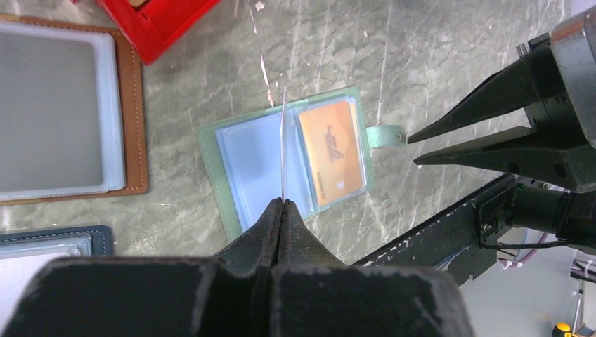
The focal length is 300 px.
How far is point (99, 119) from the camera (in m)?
0.183
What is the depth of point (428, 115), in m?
0.354
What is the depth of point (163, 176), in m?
0.215
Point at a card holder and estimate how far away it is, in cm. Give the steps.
Position in the image: (327, 175)
Edges: (290, 103), (322, 210)
Apparent span = √((322 − 290)² + (210 − 103)²) = 112 px
Actual span ≈ 9.9 cm
Depth = focal length × actual span ÷ apparent span = 300 × 9.9 ÷ 112 = 26.5 cm
